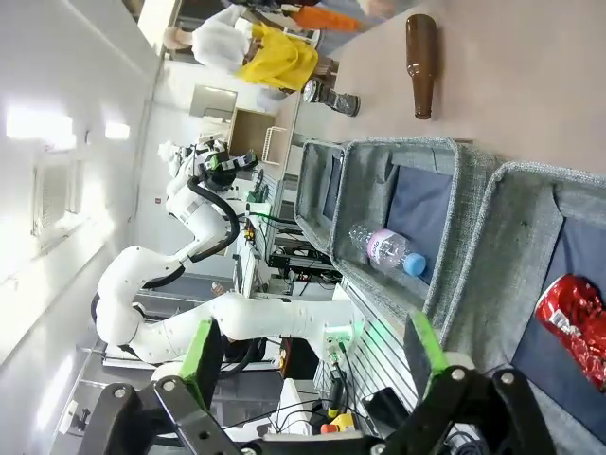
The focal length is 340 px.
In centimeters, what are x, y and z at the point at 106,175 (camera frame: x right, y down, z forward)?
(-229.4, -67.8, 351.1)

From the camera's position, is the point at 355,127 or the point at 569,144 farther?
the point at 355,127

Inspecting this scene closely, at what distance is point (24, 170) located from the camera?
1.78m

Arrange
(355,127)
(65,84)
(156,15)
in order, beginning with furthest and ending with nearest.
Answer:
(156,15) → (65,84) → (355,127)

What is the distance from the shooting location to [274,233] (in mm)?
2305

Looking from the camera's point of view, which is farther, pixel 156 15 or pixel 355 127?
pixel 156 15

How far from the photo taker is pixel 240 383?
335.6cm

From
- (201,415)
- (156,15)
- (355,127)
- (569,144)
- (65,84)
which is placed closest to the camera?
(201,415)

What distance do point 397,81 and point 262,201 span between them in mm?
1825

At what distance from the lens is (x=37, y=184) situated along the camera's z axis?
199.7 cm

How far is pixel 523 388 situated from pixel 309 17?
2.35 metres

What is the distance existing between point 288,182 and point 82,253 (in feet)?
7.83

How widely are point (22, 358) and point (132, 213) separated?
131.32 inches

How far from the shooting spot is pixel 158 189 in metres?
5.20

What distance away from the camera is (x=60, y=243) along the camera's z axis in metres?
2.54

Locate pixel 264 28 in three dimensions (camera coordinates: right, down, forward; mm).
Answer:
(-274, -1436, 2104)

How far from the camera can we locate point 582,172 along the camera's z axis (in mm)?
177

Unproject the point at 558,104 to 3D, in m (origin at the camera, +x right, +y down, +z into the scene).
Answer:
(0.270, -0.138, 0.276)

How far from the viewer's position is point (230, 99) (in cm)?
516.3

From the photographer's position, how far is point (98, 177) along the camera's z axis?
10.720ft

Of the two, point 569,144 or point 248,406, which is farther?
point 248,406

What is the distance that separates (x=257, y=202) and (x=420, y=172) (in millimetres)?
1904

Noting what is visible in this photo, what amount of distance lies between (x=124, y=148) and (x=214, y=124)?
5.466ft
